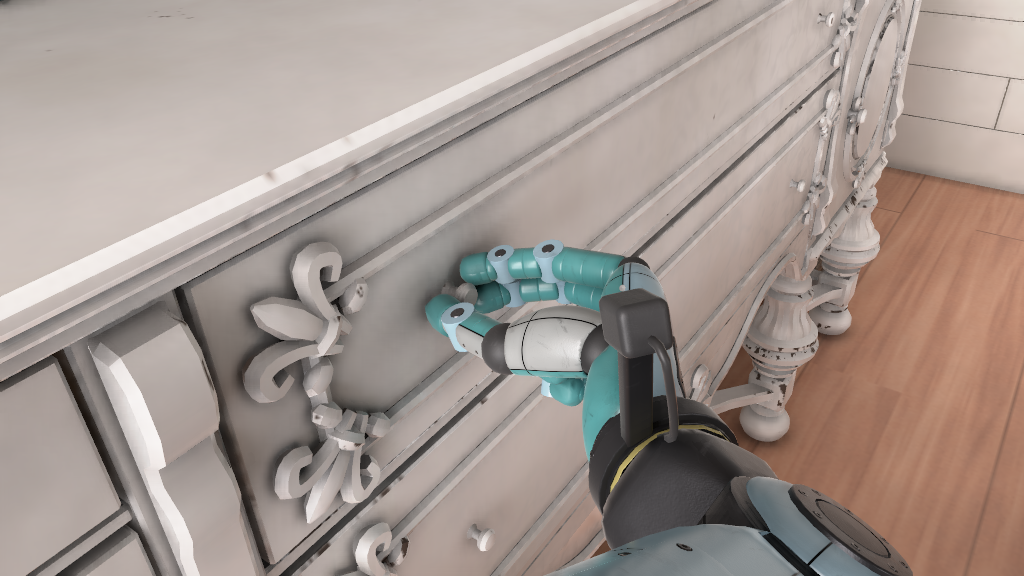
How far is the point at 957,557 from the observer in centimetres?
129.8

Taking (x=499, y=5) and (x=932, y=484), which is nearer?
(x=499, y=5)

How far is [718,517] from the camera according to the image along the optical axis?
0.848 feet

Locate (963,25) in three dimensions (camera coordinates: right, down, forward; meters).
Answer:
(1.270, -0.738, 2.232)

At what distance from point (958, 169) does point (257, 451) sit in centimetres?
254.8

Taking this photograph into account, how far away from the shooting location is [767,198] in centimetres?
100.7

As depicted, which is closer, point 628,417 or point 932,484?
point 628,417

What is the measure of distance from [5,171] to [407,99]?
18.0 centimetres

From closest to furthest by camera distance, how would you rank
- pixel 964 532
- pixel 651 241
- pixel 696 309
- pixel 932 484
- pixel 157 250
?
pixel 157 250 < pixel 651 241 < pixel 696 309 < pixel 964 532 < pixel 932 484

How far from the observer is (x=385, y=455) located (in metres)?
0.48

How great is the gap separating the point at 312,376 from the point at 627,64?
1.123 feet

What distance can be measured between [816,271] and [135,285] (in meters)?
1.72

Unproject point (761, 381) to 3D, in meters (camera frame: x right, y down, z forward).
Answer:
(0.461, 0.173, 1.468)

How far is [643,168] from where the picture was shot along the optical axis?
670mm

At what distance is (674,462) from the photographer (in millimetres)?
297

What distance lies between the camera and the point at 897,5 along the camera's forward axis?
125.2 centimetres

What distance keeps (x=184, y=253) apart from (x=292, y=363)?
99 mm

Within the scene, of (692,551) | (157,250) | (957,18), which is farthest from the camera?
(957,18)

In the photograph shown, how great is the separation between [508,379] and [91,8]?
0.41 metres

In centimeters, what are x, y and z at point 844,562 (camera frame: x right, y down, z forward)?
(9.8, 8.1, 23.4)

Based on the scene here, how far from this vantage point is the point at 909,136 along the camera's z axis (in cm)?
245.4

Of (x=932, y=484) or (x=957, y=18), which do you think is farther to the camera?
(x=957, y=18)

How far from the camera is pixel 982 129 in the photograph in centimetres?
232.6
